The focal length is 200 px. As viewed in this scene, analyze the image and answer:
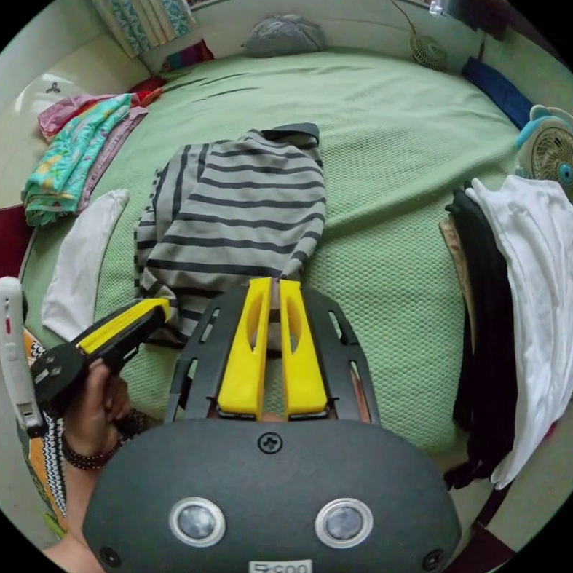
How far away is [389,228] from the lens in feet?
0.871

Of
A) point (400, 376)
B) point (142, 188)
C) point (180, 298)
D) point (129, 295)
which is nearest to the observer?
point (400, 376)

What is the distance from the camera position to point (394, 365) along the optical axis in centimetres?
21.9

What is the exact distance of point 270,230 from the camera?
25.8 cm

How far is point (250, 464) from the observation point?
3.9cm

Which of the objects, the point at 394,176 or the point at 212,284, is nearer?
the point at 212,284

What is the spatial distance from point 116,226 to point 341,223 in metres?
0.446

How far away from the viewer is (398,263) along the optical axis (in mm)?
250

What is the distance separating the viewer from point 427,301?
232 millimetres

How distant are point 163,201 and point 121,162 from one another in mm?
473

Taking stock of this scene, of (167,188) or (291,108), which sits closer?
(167,188)

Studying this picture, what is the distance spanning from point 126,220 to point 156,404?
359mm

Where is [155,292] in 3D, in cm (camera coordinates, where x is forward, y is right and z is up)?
(23.6, -17.4, -0.7)

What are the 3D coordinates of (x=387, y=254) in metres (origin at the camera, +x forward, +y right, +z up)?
(0.256, 0.138, 0.044)

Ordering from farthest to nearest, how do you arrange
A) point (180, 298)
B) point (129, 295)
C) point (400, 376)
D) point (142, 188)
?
point (142, 188)
point (129, 295)
point (180, 298)
point (400, 376)

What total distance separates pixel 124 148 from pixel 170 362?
2.465 ft

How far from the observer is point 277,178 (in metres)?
0.281

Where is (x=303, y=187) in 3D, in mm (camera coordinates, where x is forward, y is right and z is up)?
(273, 25, 142)

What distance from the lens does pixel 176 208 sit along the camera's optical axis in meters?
0.246

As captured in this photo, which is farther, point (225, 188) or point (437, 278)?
point (225, 188)

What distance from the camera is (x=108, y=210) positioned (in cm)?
34.6

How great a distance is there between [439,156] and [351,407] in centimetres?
47.4

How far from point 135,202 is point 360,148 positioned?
1.539ft
